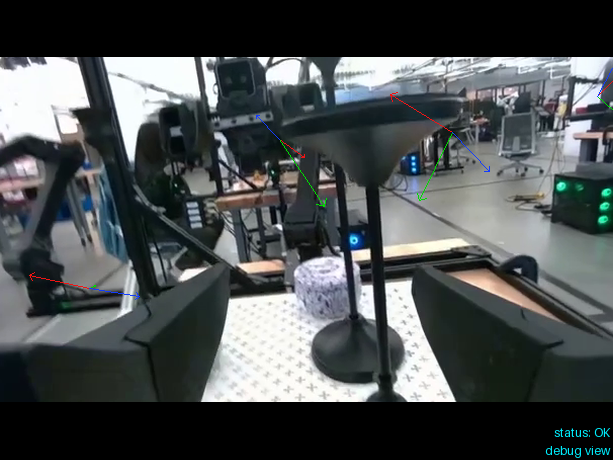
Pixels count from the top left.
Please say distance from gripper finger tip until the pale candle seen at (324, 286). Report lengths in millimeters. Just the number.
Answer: 175
